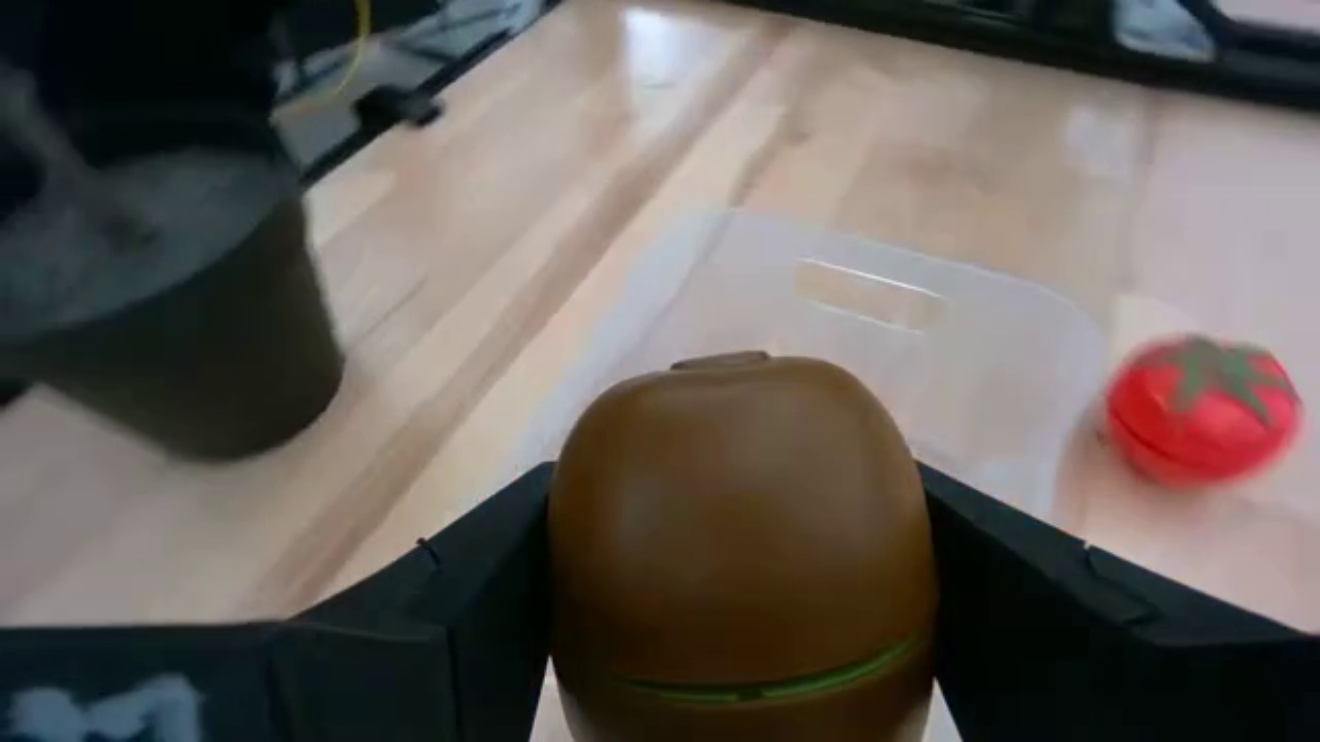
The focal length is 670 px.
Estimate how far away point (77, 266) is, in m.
0.21
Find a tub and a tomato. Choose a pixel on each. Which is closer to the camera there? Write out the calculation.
Tub: pixel (906, 339), depth ≈ 28.9 cm
Tomato: pixel (1203, 405), depth ≈ 21.5 cm
Depths: 21.5 < 28.9
Answer: tomato
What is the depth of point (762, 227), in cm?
33.5
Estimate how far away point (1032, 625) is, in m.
0.07
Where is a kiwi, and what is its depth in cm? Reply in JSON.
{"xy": [735, 541], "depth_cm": 6.9}
